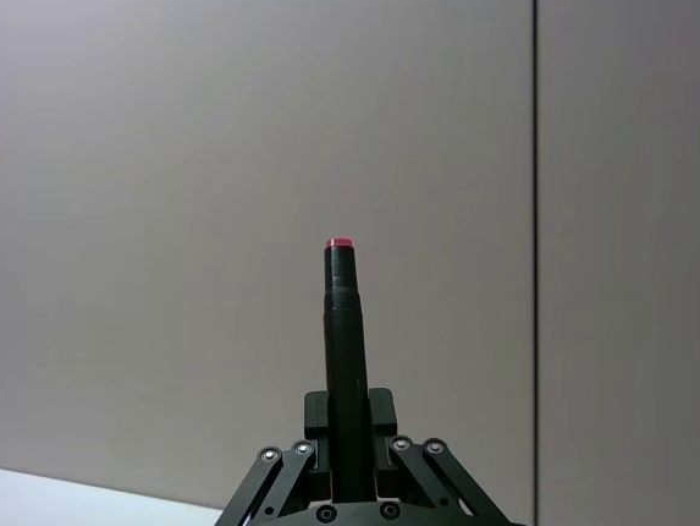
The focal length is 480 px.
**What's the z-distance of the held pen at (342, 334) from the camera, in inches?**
7.0 inches

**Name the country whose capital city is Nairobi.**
Kenya

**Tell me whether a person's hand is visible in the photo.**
No, there is no person's hand in view.

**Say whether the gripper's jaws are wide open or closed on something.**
Closed on an object

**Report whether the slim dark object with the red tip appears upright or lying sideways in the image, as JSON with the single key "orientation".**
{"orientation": "upright"}

